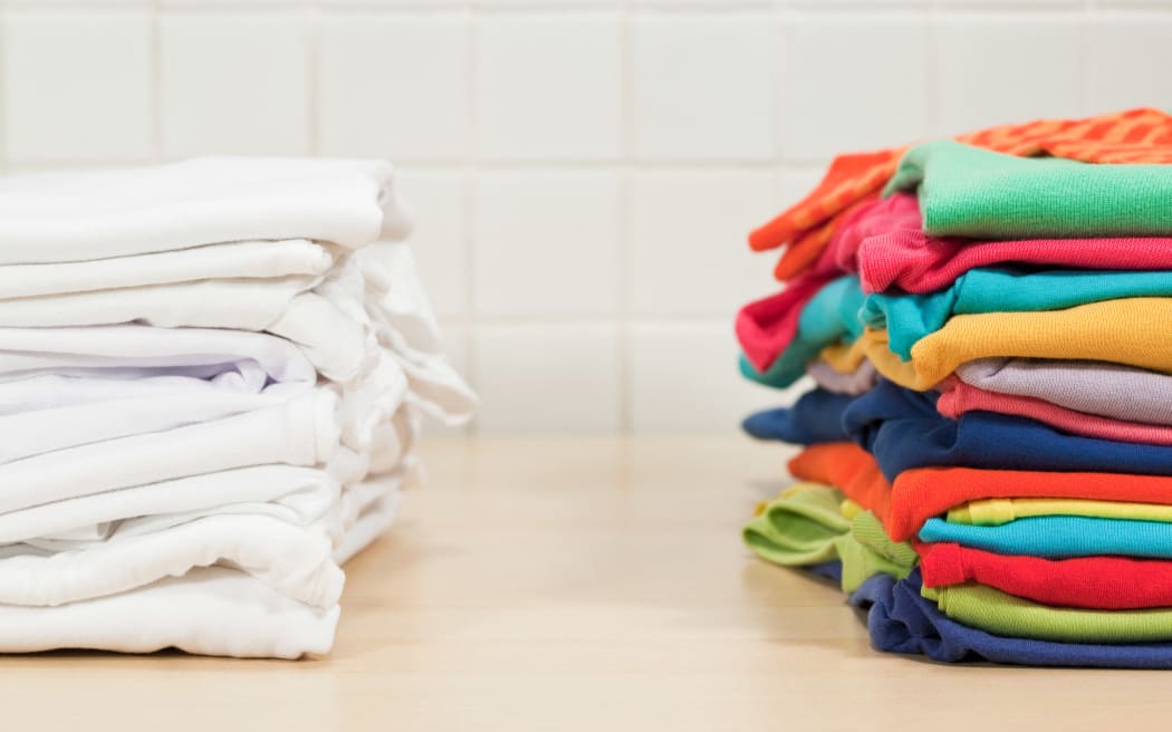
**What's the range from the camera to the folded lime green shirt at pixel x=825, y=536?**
~97.8 cm

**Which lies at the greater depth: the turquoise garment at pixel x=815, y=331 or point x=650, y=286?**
Point x=650, y=286

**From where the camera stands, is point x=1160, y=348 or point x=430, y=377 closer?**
Point x=1160, y=348

